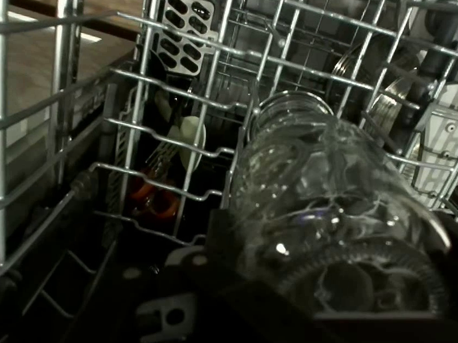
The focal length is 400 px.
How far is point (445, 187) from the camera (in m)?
0.339
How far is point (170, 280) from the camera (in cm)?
11.7
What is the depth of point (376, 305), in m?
0.126
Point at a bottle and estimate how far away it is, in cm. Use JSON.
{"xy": [340, 233], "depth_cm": 12.3}
